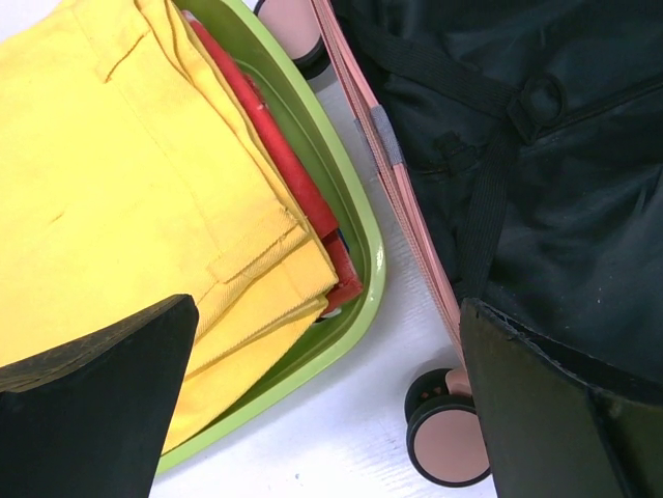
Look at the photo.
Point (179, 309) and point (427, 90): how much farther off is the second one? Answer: approximately 178 mm
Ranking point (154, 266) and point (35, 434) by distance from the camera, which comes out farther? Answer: point (154, 266)
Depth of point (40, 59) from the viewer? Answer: approximately 290 mm
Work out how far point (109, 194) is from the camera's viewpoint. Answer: approximately 281 mm
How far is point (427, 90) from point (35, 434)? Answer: approximately 302 mm
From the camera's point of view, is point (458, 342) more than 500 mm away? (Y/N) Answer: N
